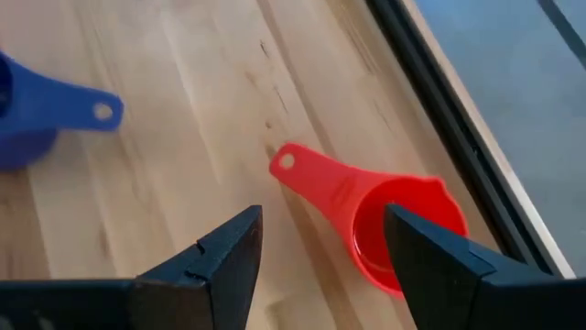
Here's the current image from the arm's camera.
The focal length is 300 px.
> Getting the handle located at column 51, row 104 to the red measuring cup means moving it which way on screen, right or left?
right
> Tell me if the handle is up or down from the red measuring cup in this photo.
up
